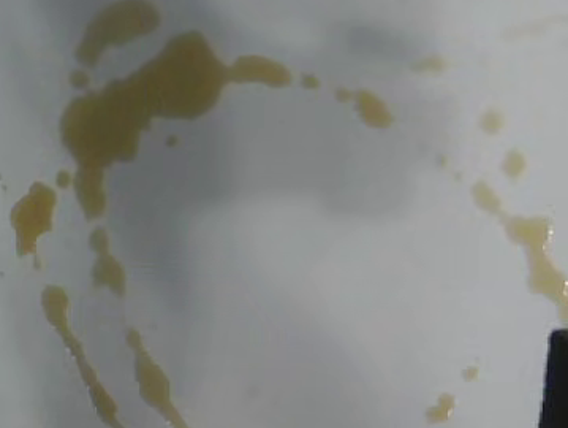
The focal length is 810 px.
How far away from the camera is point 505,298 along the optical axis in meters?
0.259

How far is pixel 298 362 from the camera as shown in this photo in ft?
0.923

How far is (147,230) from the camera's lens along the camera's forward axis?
29.0cm

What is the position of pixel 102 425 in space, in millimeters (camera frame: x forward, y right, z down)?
(306, -68, 79)

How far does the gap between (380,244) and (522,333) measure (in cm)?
5.1

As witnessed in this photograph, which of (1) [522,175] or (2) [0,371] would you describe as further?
(2) [0,371]

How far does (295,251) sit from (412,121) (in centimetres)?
5.8

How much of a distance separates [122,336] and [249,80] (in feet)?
0.348

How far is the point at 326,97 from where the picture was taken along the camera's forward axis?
0.265 metres

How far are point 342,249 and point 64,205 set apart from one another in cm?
10.6

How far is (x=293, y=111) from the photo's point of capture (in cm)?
26.9

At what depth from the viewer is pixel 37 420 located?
1.030ft

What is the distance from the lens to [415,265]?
266 millimetres

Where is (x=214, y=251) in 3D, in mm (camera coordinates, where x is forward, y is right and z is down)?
(284, -24, 13)

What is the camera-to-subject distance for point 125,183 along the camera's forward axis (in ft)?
0.950

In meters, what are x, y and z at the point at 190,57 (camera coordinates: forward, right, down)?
(0.276, -0.032, -0.054)

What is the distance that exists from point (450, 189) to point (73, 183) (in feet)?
0.443

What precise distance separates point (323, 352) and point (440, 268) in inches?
1.95

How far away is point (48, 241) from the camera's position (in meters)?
0.302
